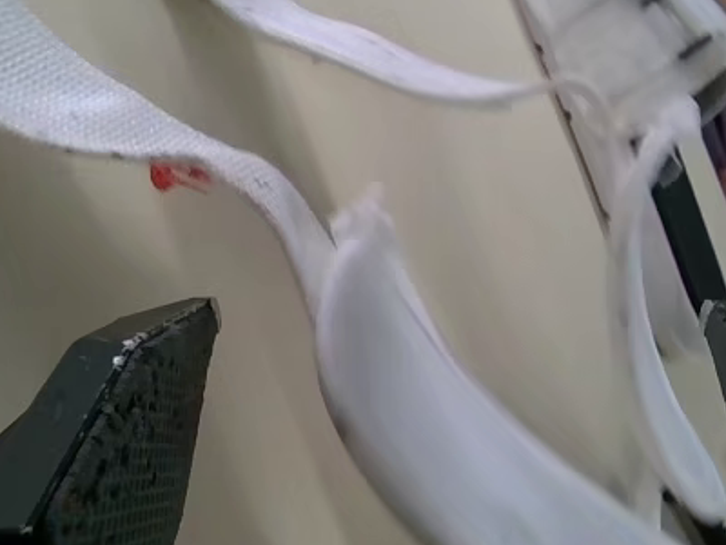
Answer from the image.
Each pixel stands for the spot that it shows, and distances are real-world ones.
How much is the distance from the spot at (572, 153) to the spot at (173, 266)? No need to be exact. The spot at (572, 153) and the spot at (173, 266) are 0.23 m apart.
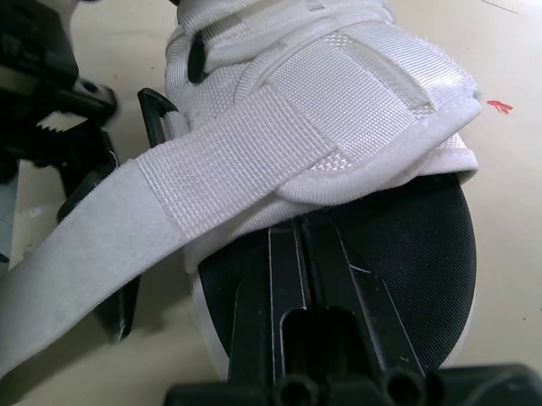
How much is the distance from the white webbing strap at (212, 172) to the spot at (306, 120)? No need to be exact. The white webbing strap at (212, 172) and the spot at (306, 120) are 0.03 m apart.
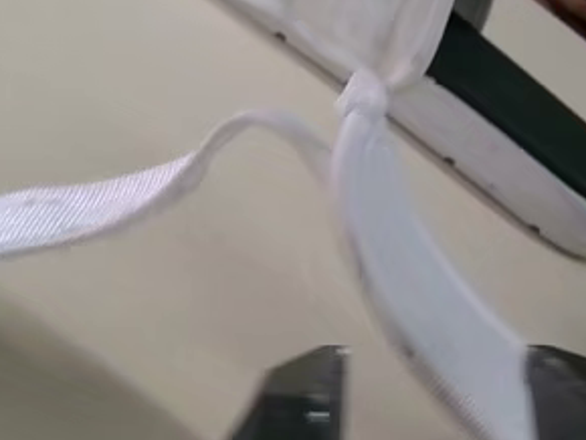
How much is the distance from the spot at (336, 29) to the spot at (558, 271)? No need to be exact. The spot at (336, 29) and the spot at (558, 271) are 0.13 m apart.
